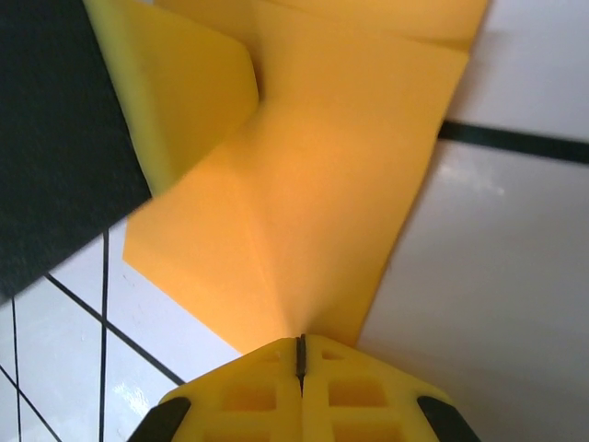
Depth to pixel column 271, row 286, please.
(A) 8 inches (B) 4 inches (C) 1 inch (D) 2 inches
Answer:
(B) 4 inches
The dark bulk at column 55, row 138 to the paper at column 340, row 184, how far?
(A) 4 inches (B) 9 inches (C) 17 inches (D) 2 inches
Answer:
(D) 2 inches
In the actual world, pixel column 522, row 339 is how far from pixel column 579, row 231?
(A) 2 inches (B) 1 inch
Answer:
(B) 1 inch
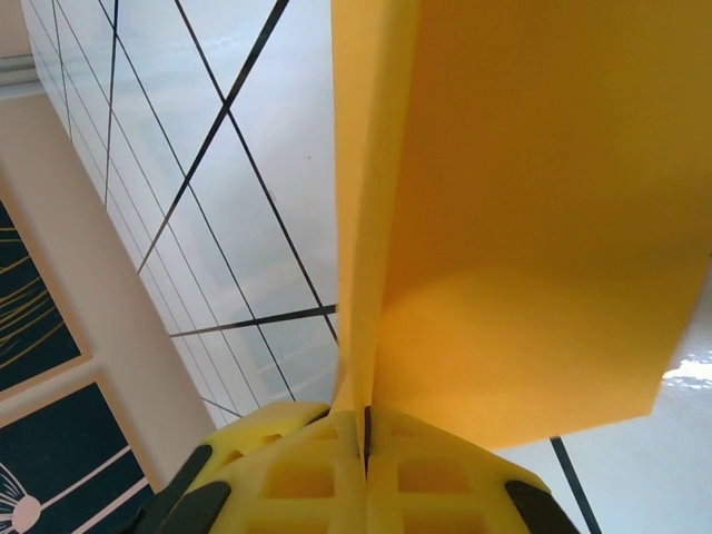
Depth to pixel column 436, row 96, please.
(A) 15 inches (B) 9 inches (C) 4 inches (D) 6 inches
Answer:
(C) 4 inches
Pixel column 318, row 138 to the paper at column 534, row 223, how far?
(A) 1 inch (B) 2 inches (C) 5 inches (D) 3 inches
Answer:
(D) 3 inches
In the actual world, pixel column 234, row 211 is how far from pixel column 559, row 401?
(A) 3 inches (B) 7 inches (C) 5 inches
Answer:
(B) 7 inches
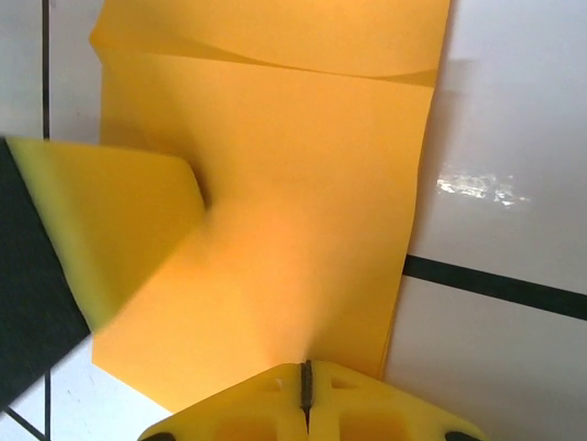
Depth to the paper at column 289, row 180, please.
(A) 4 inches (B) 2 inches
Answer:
(A) 4 inches
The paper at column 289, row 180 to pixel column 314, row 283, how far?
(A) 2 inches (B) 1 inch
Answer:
(B) 1 inch
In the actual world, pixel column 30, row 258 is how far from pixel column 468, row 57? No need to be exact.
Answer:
3 inches
